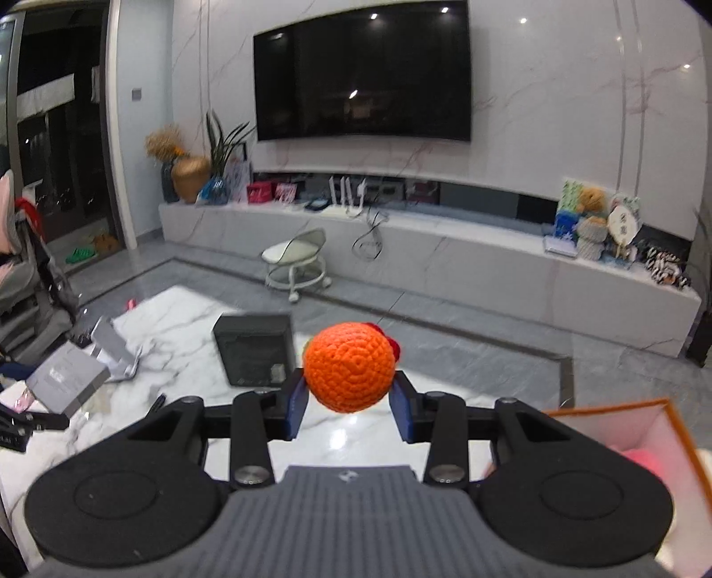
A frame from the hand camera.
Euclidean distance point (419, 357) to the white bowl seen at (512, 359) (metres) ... not found
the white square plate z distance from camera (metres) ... not in frame
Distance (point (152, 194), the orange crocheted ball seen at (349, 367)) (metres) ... 3.11
